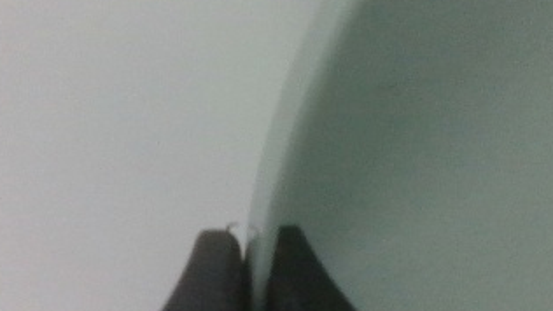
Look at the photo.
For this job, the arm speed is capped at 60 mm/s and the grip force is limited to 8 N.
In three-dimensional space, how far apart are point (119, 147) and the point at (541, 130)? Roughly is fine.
Approximately 9 cm

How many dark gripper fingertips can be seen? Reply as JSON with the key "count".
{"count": 2}

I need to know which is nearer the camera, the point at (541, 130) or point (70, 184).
The point at (541, 130)

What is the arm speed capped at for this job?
60 mm/s

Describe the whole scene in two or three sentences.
The view is a blurry close-up with a plain pale grey area on the left and a smooth grey-green surface on the right. A lighter curved edge runs between them, from the top down to the bottom. Dark gripper fingertips show at the bottom, one on each side of that edge.

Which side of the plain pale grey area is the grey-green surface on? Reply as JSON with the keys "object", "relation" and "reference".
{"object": "grey-green surface", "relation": "to the right of", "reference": "pale grey area"}

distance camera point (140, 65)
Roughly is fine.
Approximately 17 cm

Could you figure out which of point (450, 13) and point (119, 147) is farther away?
Point (119, 147)

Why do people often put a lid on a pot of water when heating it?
A lid keeps heat in, so the water boils sooner.

